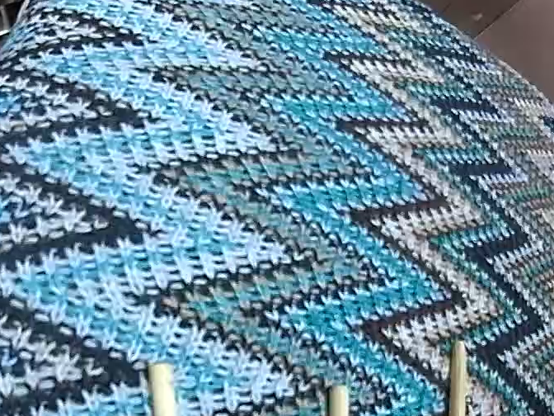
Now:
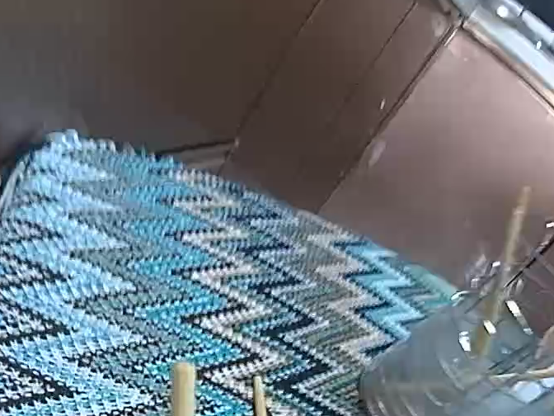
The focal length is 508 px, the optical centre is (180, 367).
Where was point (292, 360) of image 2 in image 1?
[502, 308]
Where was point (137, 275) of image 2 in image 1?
[278, 122]
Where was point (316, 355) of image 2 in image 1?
[529, 300]
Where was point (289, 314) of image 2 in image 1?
[500, 225]
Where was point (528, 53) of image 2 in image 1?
out of view
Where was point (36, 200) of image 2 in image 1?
out of view
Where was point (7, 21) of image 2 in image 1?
out of view
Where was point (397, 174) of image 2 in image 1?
out of view
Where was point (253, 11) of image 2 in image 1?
out of view
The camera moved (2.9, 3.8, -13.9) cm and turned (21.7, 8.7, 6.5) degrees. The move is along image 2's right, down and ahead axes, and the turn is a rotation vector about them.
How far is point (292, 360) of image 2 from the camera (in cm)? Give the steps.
Same point in image 1: (502, 308)
Lens distortion: too large to triangulate
Estimated depth ≈ 33.0 cm
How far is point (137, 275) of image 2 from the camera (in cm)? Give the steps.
Same point in image 1: (278, 122)
Lens distortion: too large to triangulate
Estimated depth ≈ 31.8 cm
